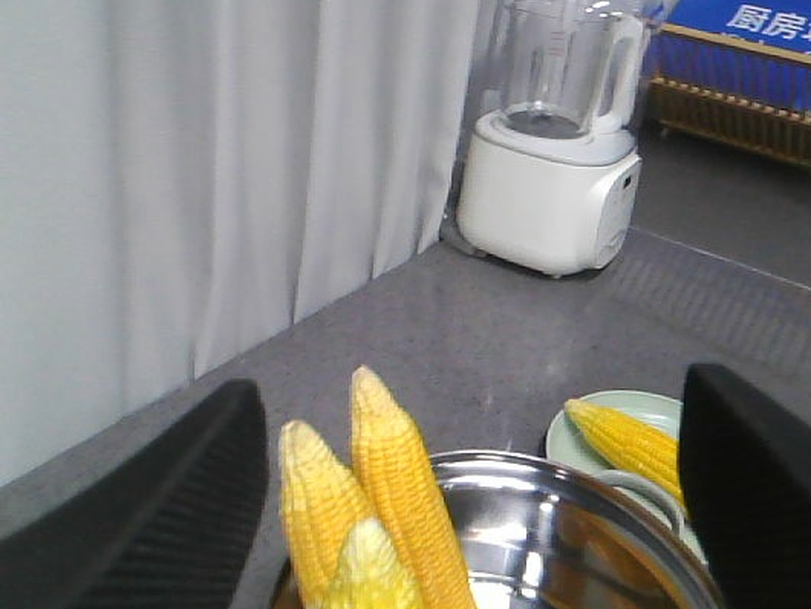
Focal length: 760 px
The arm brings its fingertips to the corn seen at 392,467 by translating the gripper 3.8 centimeters left, 19.2 centimeters down and 22.8 centimeters forward.
